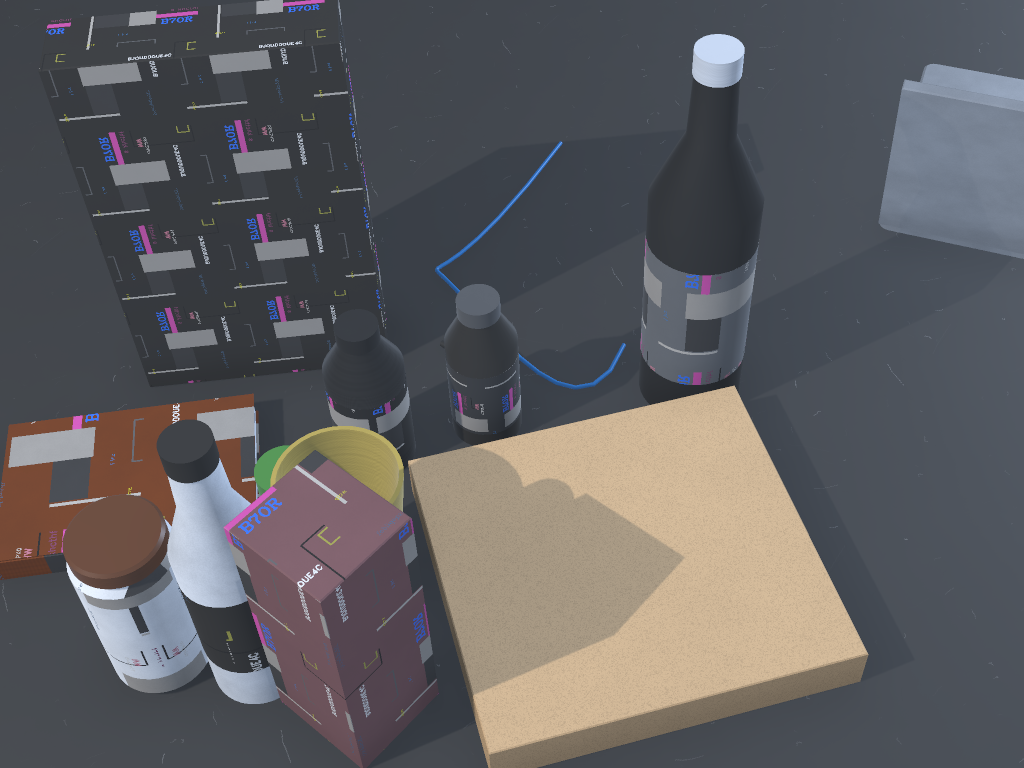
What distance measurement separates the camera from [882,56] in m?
1.314

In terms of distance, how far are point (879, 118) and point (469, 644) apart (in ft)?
2.159

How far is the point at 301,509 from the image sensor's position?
0.752 m

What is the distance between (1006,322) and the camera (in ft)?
3.558

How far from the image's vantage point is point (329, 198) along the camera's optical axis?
95.0cm

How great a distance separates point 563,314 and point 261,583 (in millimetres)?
421

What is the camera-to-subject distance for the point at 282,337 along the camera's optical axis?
1047 mm

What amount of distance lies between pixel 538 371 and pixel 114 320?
34.7 centimetres

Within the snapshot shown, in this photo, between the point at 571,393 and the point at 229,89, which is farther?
the point at 571,393

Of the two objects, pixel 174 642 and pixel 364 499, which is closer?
pixel 364 499

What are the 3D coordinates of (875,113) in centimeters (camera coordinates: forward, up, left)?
(125.8, 24.4, -32.8)

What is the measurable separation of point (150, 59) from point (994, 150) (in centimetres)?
58.5

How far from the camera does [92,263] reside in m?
1.166

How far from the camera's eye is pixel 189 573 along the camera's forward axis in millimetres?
786

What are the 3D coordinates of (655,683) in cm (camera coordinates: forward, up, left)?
(85.1, -18.3, -8.8)

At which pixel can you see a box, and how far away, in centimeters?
(337, 605), 72.9 centimeters

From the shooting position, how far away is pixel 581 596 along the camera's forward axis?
894mm

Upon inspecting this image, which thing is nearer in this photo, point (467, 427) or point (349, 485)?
point (349, 485)
